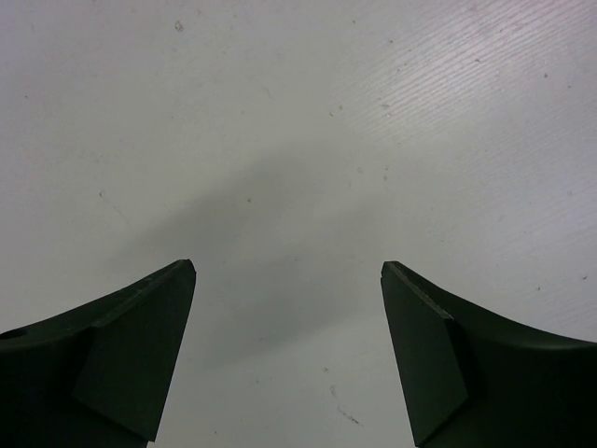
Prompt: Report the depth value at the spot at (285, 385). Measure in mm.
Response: About 311 millimetres.

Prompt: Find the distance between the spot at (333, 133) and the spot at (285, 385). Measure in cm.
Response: The distance is about 21.1 centimetres.

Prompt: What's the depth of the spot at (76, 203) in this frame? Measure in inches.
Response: I'd say 11.7 inches.

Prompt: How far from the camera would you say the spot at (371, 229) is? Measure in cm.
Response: 26.9 centimetres from the camera.

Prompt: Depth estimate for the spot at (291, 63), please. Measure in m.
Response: Looks like 0.250 metres.

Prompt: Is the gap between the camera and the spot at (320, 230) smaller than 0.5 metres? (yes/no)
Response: yes

